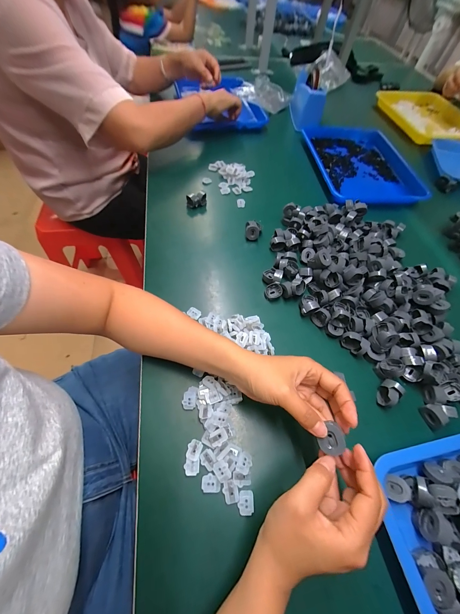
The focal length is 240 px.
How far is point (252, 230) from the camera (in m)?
0.459
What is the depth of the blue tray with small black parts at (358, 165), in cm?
63.8
